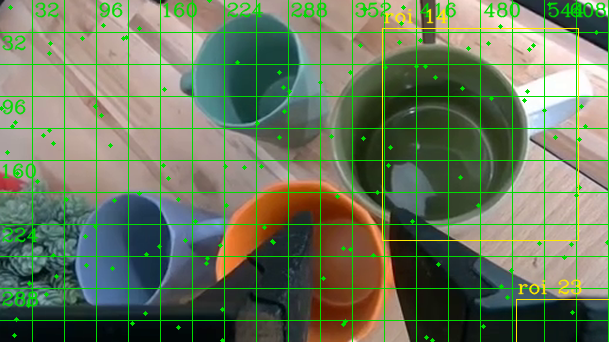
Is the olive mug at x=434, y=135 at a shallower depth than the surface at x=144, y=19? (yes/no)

yes

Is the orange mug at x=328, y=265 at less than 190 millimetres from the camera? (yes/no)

no

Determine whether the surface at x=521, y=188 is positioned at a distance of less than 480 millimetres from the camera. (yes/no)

yes

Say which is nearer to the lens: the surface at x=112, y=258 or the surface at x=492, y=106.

The surface at x=492, y=106, by the look of it.

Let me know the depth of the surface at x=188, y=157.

Depth: 396 millimetres.

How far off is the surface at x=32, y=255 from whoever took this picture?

283 millimetres or so.

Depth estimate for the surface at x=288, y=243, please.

Roughly 82 millimetres.

